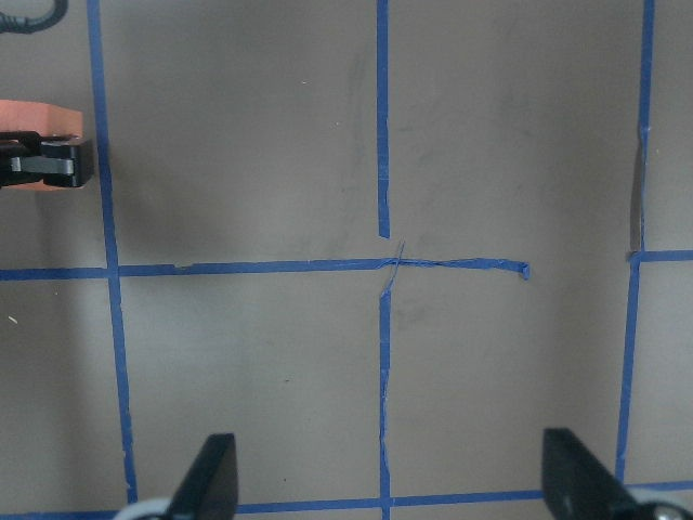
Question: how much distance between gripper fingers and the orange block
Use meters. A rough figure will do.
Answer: 0.37 m.

